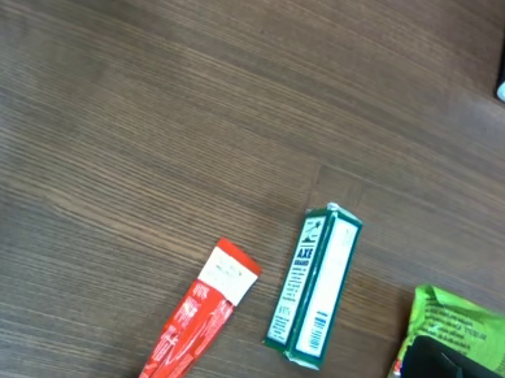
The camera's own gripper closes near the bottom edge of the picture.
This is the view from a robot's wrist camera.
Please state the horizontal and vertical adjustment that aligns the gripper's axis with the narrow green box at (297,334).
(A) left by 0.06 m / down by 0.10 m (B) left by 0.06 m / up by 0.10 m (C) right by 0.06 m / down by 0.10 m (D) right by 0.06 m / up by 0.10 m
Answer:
(C)
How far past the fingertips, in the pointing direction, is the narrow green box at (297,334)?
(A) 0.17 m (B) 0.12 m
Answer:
(B)
